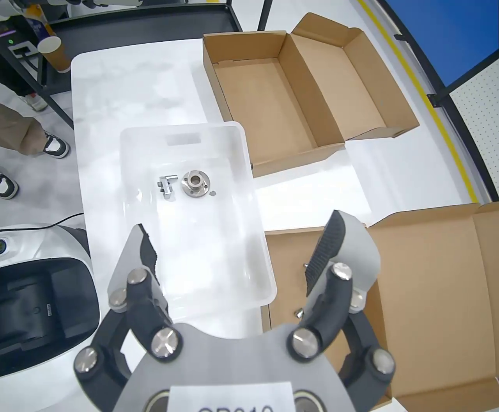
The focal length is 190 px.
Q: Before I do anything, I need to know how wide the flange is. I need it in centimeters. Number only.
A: 5.5
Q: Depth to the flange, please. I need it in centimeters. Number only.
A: 38.1
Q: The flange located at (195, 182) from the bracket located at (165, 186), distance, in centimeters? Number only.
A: 5.8
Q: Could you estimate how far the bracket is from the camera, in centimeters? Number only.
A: 36.0
